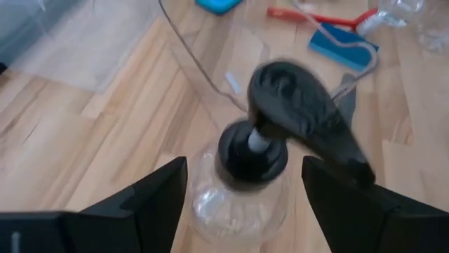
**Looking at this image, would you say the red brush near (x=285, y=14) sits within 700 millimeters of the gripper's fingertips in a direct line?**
yes

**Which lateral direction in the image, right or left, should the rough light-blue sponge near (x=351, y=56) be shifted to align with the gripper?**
left

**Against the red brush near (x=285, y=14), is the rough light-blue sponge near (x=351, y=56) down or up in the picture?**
down

